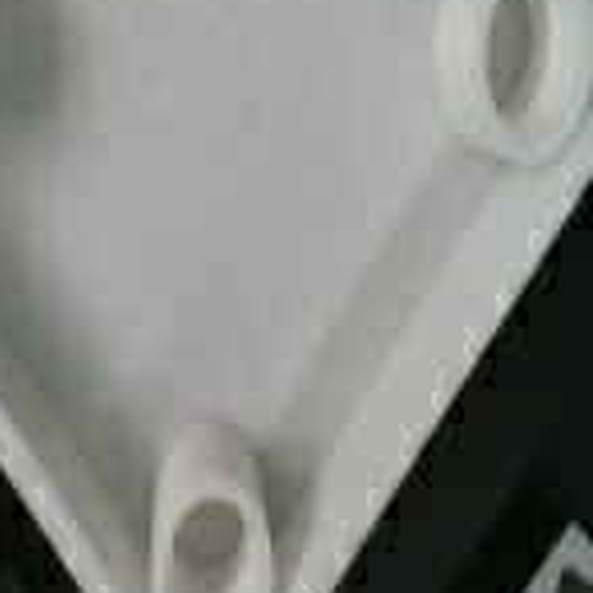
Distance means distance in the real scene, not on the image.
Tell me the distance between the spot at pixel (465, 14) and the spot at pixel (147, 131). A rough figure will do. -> Roughly 88 mm.
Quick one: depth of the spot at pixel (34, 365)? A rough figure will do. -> Close to 180 mm.
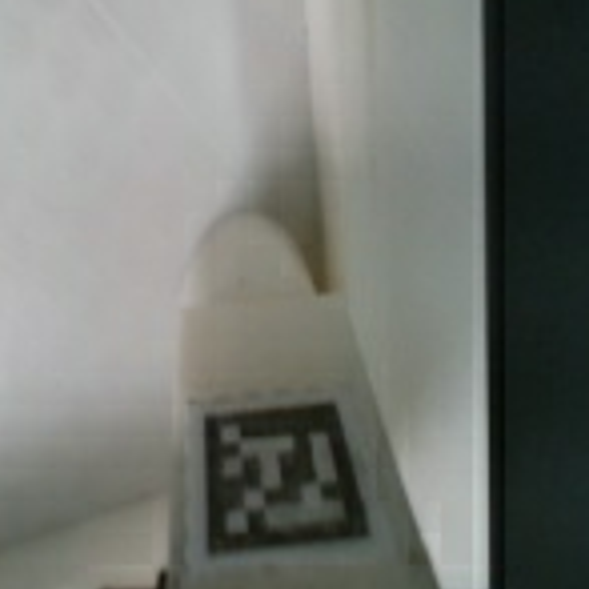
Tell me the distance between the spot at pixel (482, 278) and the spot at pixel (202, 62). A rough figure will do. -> Roughly 62 mm.
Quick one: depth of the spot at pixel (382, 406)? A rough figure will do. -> Close to 126 mm.
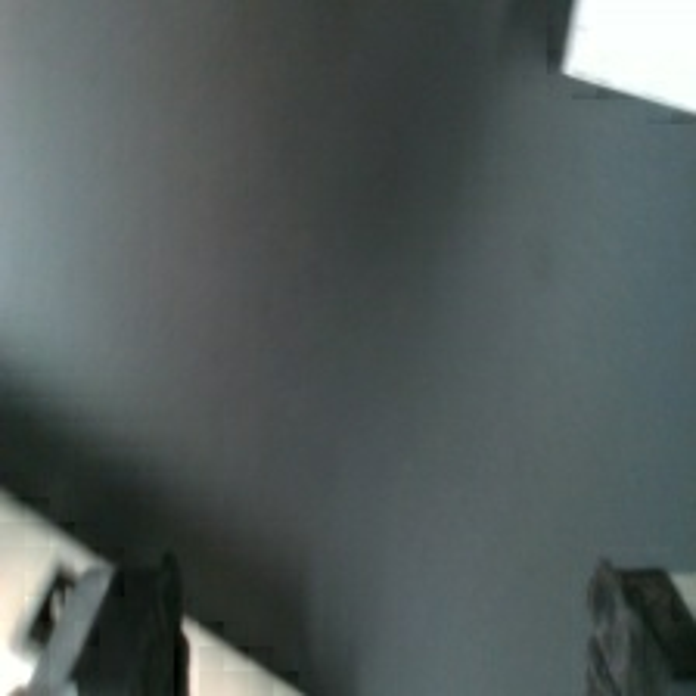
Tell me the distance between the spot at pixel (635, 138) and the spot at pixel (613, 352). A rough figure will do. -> Roughly 36 mm.
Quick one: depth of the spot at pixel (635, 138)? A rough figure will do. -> Close to 139 mm.
